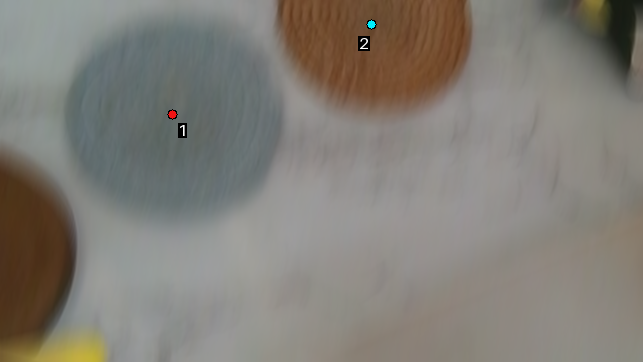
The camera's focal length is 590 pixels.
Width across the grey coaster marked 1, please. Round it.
11 cm
